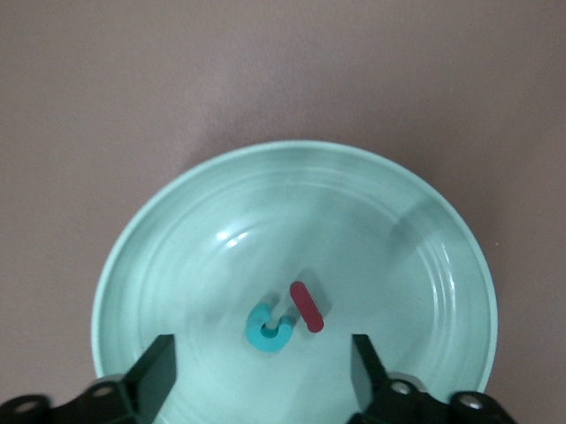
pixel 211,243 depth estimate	6.8 in.
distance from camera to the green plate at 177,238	6.6 in.
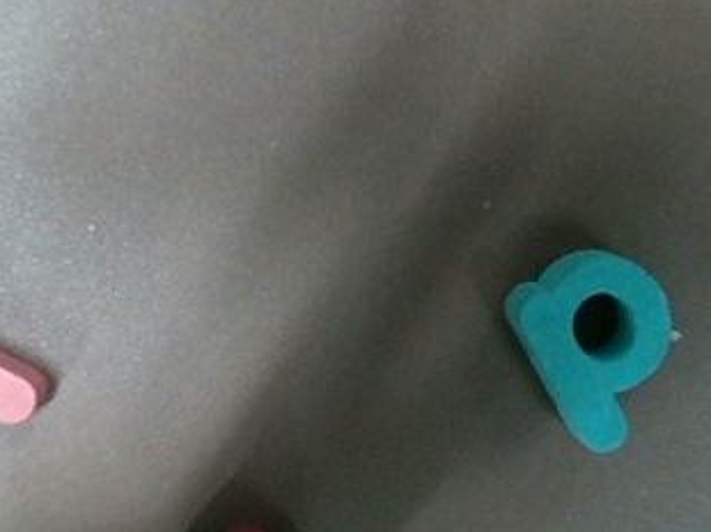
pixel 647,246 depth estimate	6.2 in.
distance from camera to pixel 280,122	5.7 in.
